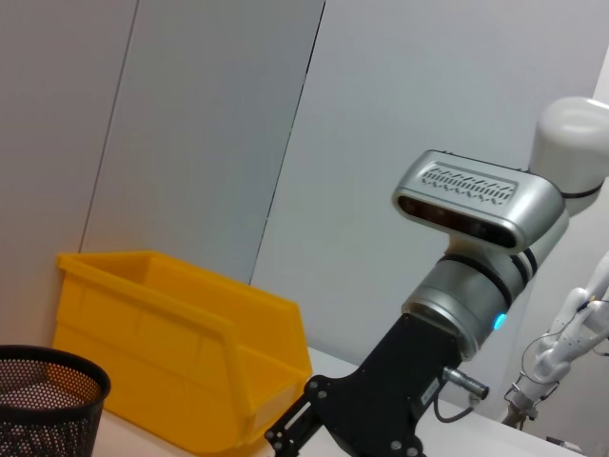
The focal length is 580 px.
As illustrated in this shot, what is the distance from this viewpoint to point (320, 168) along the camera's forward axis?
0.883 metres

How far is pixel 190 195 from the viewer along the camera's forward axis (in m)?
0.687

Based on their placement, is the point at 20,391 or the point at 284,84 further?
the point at 284,84

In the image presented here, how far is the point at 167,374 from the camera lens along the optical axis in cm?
47.7

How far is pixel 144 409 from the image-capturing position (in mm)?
491

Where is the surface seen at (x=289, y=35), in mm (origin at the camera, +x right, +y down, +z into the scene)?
(-11, -269, 800)

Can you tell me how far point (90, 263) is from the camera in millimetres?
541

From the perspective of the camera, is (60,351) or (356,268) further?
(356,268)

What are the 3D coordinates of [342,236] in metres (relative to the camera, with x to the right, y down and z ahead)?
(0.067, 0.008, 0.875)

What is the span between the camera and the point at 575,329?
1.817m

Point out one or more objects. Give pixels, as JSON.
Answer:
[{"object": "pen holder", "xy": [43, 409]}]

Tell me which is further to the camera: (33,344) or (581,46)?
(581,46)

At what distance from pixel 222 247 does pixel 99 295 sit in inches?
12.17

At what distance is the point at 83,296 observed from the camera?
19.96 inches

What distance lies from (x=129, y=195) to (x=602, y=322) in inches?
65.26

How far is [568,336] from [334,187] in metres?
1.297

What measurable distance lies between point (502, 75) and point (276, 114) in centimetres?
31.7

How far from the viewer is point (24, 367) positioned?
1.131 ft
